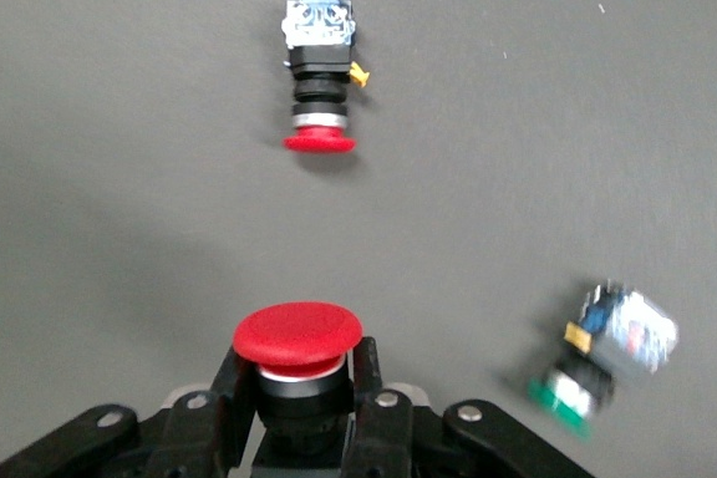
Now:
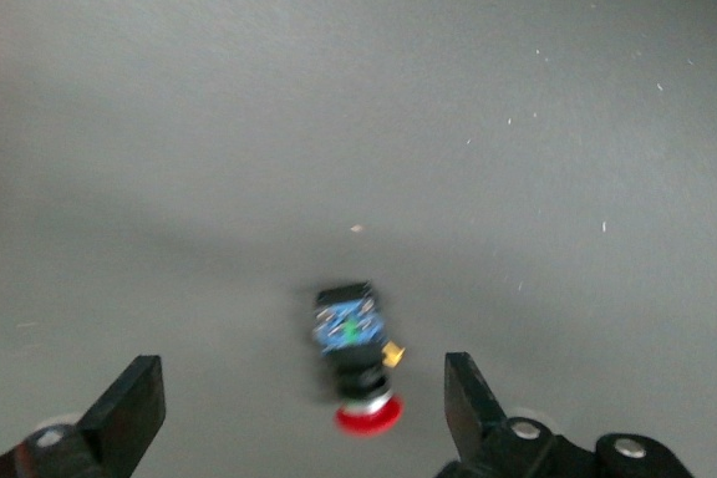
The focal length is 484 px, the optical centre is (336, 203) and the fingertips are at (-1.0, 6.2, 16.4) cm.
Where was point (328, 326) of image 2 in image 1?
[297, 23]
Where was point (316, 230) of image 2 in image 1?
out of view
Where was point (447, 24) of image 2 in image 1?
out of view
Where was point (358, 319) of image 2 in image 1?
[330, 23]
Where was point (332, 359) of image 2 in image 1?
[296, 60]
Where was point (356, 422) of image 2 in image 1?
[306, 139]
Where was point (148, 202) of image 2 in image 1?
out of view
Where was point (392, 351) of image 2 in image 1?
[357, 72]
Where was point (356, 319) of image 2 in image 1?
[328, 22]
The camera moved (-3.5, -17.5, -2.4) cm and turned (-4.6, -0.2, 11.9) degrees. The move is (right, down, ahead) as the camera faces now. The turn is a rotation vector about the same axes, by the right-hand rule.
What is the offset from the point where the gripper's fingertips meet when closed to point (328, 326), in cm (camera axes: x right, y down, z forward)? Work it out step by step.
Same point in image 1: (297, 23)
Lens distortion: small
Without the rotation = (297, 23) rotated by (4.6, 0.2, -11.9) degrees = (256, -10)
Disparity in y = -10 − 326 = -336 px
Pixels from centre = -10 − 203 = -213 px
Depth = (focal length × move down − pixels from centre × move ahead) ÷ disparity = (484 × (-17.5) − (-213) × (-2.4)) ÷ (-336) = (-8470 − 511.2) ÷ (-336) = -8981.2 ÷ (-336) = 26.7 cm
Right of the camera = (x − centre x) × depth ÷ focal length = (328 − 336) × 26.7 ÷ 484 = -0.4 cm
Down from the camera = (y − centre y) × depth ÷ focal length = (326 − 203) × 26.7 ÷ 484 = 6.8 cm
Offset = (right, down, depth) − fingertips = (-0.4, 6.8, 26.7) − (-1.0, 6.2, 16.4) = (0.6, 0.6, 10.3) cm
Would the fingertips close on that exact spot? no
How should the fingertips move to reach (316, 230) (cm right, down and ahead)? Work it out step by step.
Same point in image 1: out of view, so can't triangulate
Depth by eye ≈ 28.4 cm
Right of the camera = (x − centre x) × depth ÷ focal length = (316 − 336) × 28.4 ÷ 484 = -1.2 cm
Down from the camera = (y − centre y) × depth ÷ focal length = (230 − 203) × 28.4 ÷ 484 = 1.6 cm
Offset = (right, down, depth) − fingertips = (-1.2, 1.6, 28.4) − (-1.0, 6.2, 16.4) = (-0.2, -4.6, 12.0) cm
Would the fingertips close on that exact spot? no
